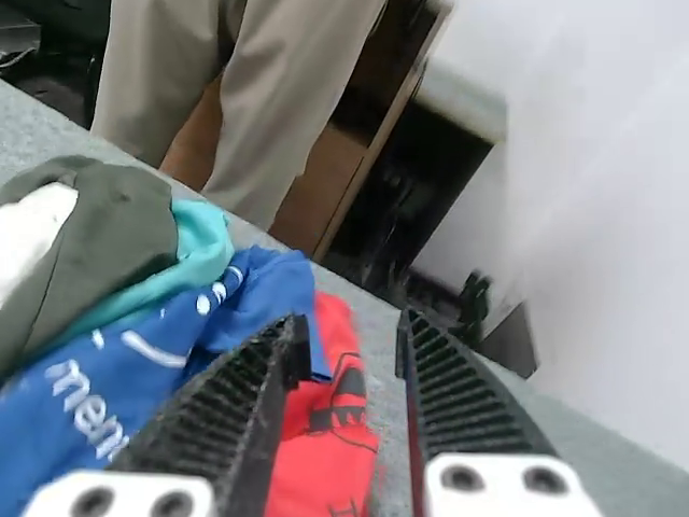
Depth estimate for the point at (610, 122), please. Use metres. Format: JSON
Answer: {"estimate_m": 1.174}
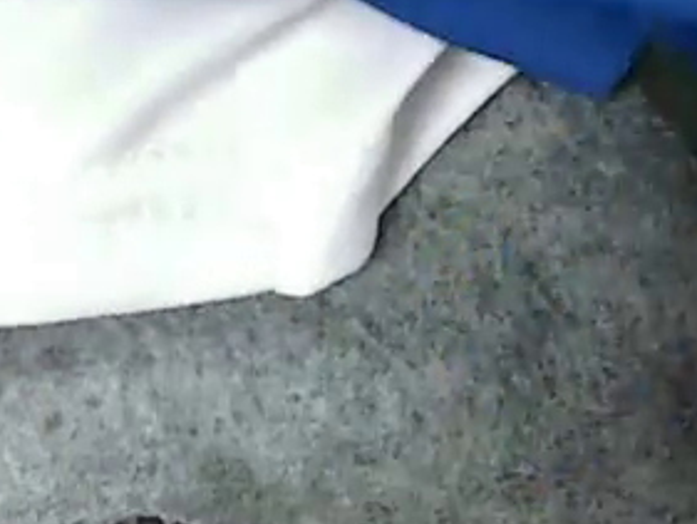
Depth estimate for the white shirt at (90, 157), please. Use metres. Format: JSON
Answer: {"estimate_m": 0.136}
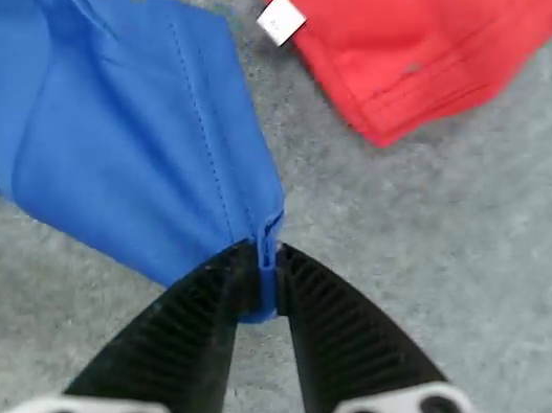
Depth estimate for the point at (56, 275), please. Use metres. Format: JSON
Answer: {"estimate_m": 0.222}
